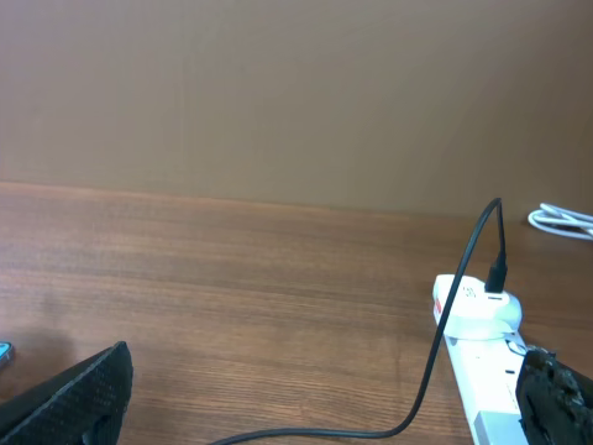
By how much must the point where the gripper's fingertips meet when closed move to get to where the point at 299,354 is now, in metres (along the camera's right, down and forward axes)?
(-0.003, 0.080, 0.256)

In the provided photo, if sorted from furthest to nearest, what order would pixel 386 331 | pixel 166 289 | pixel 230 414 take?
pixel 166 289
pixel 386 331
pixel 230 414

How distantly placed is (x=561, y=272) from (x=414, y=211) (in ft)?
0.739

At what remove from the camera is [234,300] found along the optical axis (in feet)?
1.366

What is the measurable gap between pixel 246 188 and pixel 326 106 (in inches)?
7.12

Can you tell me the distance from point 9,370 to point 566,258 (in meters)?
0.625

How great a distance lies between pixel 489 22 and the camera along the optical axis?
508 millimetres

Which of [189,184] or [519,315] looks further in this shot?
[189,184]

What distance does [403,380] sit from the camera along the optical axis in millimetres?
327

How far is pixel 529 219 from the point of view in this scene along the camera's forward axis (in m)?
0.606

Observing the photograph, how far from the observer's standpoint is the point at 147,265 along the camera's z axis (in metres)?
0.472

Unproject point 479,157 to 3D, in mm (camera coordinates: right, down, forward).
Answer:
(279, -98, 587)

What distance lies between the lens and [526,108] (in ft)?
1.802

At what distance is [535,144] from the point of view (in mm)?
569

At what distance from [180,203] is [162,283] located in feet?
0.706

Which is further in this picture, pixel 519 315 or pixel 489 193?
pixel 489 193

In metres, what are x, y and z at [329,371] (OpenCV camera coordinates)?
(0.028, 0.125, 0.334)

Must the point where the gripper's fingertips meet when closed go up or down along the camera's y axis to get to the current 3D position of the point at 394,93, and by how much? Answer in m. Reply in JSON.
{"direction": "up", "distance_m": 0.218}

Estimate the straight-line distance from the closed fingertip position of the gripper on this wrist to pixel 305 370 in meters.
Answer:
0.256

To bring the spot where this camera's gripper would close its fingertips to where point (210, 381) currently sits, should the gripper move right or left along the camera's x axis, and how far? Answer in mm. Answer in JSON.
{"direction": "left", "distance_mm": 74}

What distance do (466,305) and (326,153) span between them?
1.126 feet

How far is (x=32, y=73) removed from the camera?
601mm

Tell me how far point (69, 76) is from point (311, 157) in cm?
36.7

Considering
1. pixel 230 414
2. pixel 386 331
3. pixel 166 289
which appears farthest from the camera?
pixel 166 289

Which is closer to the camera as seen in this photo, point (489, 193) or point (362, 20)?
point (362, 20)

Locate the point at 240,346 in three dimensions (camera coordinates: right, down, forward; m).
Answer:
(-0.049, 0.109, 0.358)

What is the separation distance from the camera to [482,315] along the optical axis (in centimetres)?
32.3
